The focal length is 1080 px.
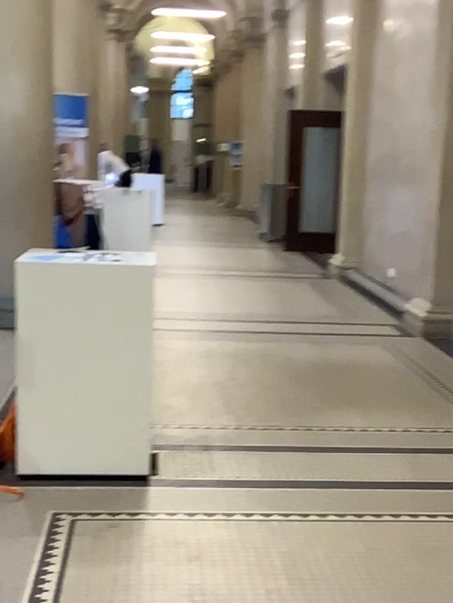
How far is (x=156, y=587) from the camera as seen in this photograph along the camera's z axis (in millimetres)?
3722

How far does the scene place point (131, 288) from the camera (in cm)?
477

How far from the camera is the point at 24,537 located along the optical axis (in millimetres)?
4151

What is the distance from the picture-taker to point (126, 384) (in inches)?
191

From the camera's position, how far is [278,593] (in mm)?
3707

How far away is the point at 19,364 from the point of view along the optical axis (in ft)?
15.9

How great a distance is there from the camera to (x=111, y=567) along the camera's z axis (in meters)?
3.89

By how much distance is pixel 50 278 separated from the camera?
15.6 feet
